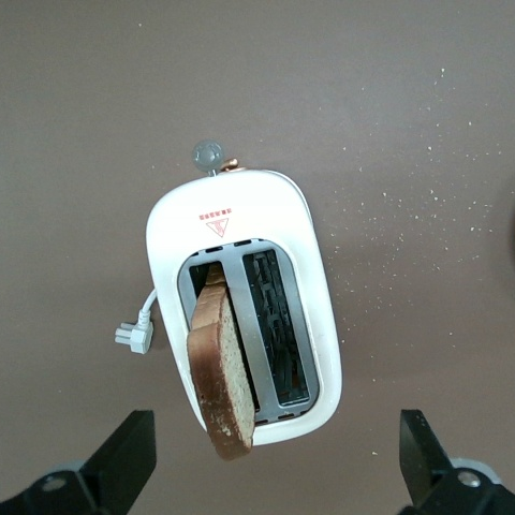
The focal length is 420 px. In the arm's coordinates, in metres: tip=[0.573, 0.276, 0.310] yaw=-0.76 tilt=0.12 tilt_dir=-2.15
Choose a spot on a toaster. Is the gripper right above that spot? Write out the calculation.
Toaster: at (302, 269)
Going straight down, the gripper lands at: (287, 300)
Offset right in the picture ≈ 0.012 m
Offset up in the picture ≈ 0.024 m
Picture right, in the arm's axes = (cos(yaw), sin(yaw)) = (cos(-0.76), sin(-0.76)) = (0.725, -0.689)
Picture up, in the arm's axes = (-sin(yaw), cos(yaw)) = (0.689, 0.725)
Move = offset right × picture right + offset up × picture up = 0.012 × (0.725, -0.689) + 0.024 × (0.689, 0.725) = (0.025, 0.009) m
Goal = tip + move = (0.573, 0.276) + (0.025, 0.009) = (0.598, 0.285) m
Distance to move = √(0.025² + 0.009²) = 0.027 m
Lined up (within 0.02 m)? 0.027 ≥ 0.02, so no
